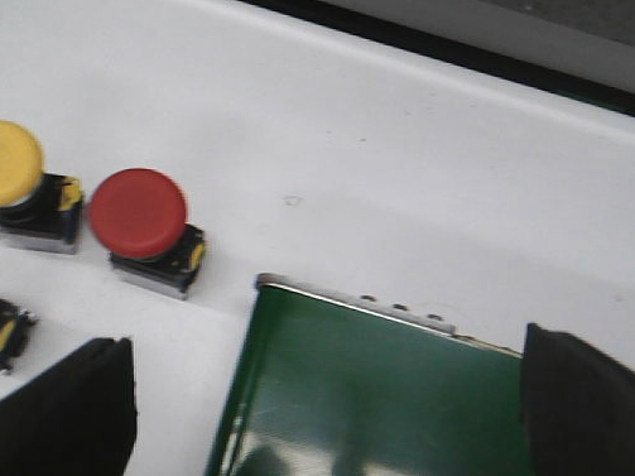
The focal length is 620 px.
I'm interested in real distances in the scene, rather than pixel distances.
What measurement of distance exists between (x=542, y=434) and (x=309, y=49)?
0.994 ft

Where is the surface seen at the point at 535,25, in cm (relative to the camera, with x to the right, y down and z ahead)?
(11.8, -11.4, 33.3)

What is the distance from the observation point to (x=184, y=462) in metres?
0.282

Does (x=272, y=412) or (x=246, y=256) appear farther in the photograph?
(x=246, y=256)

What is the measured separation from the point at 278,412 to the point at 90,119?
20.0 centimetres

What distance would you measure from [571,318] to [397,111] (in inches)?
5.85

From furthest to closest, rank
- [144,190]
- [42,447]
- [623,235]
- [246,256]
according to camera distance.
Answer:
1. [623,235]
2. [246,256]
3. [144,190]
4. [42,447]

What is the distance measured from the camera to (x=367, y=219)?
13.11 inches

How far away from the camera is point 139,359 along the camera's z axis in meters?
0.297

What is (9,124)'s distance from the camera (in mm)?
252

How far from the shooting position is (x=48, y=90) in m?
0.342

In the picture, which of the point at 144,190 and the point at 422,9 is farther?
the point at 422,9

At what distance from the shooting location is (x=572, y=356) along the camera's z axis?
0.098 meters

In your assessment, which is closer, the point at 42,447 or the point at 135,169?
the point at 42,447

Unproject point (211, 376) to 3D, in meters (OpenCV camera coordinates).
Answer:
(-0.050, 0.066, 0.297)

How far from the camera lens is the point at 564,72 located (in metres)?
0.367

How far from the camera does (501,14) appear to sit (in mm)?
333

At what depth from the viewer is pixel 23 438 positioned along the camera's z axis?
7.6cm

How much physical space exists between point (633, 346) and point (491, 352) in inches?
4.86

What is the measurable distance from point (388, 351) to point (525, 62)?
0.221 meters

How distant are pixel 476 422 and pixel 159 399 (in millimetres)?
145

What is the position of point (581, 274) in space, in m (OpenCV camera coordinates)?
(0.142, 0.020, 0.333)

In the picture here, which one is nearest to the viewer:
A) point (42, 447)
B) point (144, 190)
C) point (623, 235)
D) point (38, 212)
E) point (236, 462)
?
point (42, 447)
